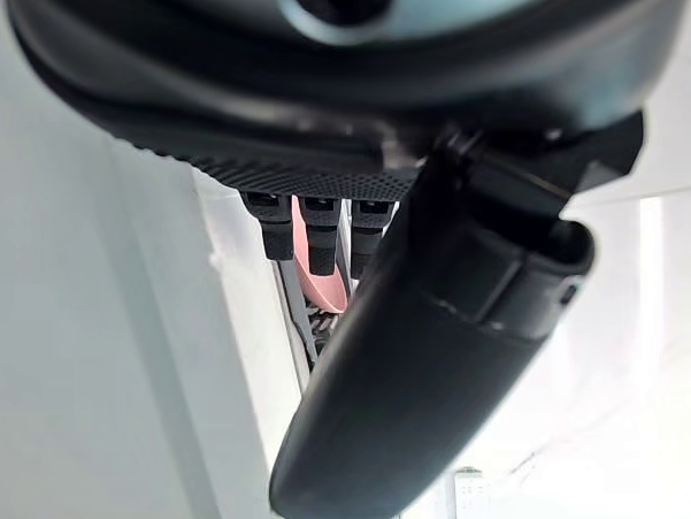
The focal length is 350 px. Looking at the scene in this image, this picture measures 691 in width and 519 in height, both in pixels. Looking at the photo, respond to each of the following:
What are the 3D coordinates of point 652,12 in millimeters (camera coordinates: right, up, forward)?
(36, 29, 40)

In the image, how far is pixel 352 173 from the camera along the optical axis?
0.224 ft

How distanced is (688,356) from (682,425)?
160 millimetres

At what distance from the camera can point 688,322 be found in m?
0.672

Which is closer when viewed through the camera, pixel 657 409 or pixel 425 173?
pixel 425 173

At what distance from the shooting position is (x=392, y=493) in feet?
0.218

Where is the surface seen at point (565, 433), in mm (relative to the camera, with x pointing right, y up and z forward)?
(506, -400, 761)

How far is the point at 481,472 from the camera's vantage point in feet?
2.689

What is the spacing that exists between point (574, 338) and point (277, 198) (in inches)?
31.97

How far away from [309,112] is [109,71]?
1.03 inches

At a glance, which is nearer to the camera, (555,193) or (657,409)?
(555,193)

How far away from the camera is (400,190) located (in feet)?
0.304

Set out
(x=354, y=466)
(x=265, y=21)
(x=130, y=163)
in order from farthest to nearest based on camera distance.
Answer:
(x=130, y=163) → (x=354, y=466) → (x=265, y=21)

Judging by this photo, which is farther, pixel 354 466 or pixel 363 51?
pixel 354 466

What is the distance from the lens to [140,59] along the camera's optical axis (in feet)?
0.151

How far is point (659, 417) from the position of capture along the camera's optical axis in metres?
0.707

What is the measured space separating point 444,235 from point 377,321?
0.017 m

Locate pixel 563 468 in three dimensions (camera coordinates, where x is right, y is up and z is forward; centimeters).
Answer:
(51.4, -49.2, 77.2)

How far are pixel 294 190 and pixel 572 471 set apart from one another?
1004 mm

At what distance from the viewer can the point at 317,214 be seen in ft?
0.490

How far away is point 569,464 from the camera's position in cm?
76.7

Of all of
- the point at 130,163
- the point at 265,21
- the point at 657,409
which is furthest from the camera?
the point at 657,409
